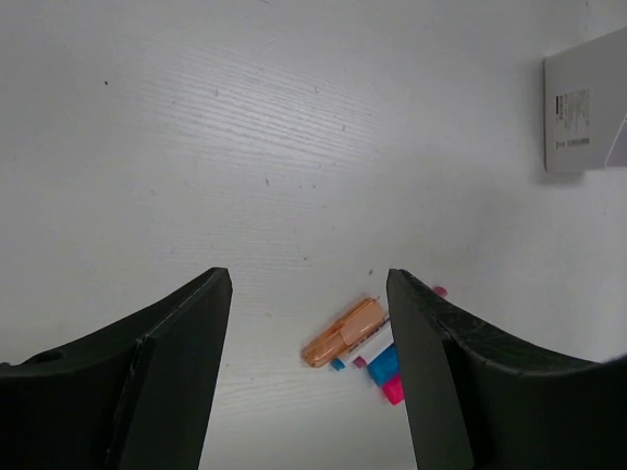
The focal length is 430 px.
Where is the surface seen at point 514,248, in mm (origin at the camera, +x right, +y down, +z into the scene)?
(236, 16, 493)

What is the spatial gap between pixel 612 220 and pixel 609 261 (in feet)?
0.193

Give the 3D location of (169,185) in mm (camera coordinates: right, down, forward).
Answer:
(-106, -37, 316)

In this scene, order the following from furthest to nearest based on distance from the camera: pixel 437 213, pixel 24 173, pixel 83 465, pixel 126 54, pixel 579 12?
pixel 579 12 > pixel 437 213 > pixel 126 54 > pixel 24 173 > pixel 83 465

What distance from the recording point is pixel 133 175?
0.304 m

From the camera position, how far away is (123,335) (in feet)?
0.291

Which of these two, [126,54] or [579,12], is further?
[579,12]

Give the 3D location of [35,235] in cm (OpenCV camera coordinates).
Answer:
(-18.1, 0.0, 27.9)

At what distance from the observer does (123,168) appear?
301 millimetres

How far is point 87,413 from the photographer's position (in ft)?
0.204

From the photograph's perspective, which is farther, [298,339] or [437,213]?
[437,213]

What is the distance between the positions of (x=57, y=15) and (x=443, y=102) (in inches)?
13.37

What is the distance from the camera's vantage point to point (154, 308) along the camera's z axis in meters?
0.105

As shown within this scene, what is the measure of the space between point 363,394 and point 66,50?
0.366 meters

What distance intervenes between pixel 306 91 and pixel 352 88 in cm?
4.7

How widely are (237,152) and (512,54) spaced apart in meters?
0.350

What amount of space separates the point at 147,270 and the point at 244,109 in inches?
5.68

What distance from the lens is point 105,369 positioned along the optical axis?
68 mm

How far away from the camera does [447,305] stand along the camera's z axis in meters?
0.104

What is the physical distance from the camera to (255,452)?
357 millimetres

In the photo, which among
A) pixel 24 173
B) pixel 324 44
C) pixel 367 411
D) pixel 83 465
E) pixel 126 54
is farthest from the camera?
pixel 367 411

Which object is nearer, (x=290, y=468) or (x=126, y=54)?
(x=126, y=54)

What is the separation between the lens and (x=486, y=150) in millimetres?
465
